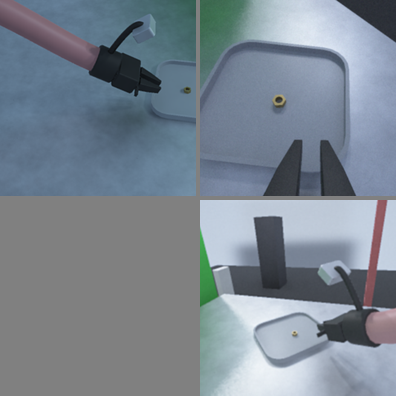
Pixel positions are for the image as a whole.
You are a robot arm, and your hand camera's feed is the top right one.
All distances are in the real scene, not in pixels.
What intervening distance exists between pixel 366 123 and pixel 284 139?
0.112 m

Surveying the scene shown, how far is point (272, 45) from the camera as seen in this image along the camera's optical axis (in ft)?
0.892

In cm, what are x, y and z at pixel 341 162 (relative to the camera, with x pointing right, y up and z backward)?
(5.3, -7.7, -18.4)

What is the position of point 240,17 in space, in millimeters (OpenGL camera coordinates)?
(-115, 165, -332)

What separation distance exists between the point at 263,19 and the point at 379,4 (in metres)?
2.172

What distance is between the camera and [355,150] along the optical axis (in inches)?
7.48

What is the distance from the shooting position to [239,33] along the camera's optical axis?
1.007ft

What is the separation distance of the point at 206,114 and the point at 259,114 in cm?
6.9

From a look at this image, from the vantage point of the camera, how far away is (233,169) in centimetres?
18.9

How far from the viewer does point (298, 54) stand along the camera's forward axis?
0.271 meters

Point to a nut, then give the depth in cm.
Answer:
(278,98), 22.4 cm

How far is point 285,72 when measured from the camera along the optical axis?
0.252 metres

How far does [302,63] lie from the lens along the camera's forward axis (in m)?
0.260

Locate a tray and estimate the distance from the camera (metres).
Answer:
(251, 112), 0.219 metres

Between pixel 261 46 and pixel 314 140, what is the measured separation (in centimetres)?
18.6

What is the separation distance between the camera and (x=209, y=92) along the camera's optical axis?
0.238 metres
